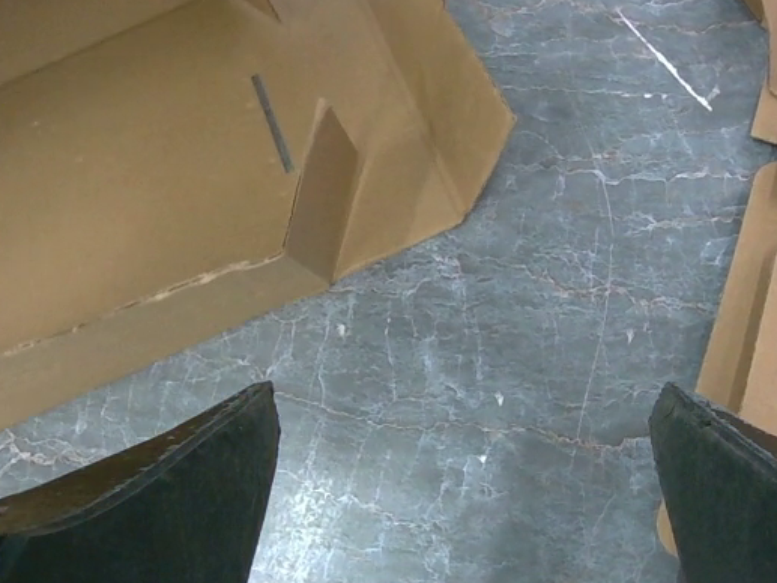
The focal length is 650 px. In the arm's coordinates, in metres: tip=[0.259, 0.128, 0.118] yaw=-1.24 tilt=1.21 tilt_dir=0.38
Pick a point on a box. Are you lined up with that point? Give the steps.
Box: at (62, 215)
Spot straight below the gripper: (498, 453)
Gap right in the image ≈ -0.205 m
Gap up in the image ≈ 0.112 m
Image right, in the arm's axes = (cos(yaw), sin(yaw)) = (cos(-1.24), sin(-1.24)) = (0.325, -0.946)
Image up, in the arm's axes = (-sin(yaw), cos(yaw)) = (0.946, 0.325)
Move = gap right * image right + gap up * image up = -0.205 * (0.325, -0.946) + 0.112 * (0.946, 0.325) = (0.039, 0.230) m
New position = tip + move = (0.259, 0.128) + (0.039, 0.230) = (0.298, 0.358) m
Distance to move = sqrt(0.039^2 + 0.230^2) = 0.233 m
Lined up (within 0.02 m)? 0.233 >= 0.02, so no
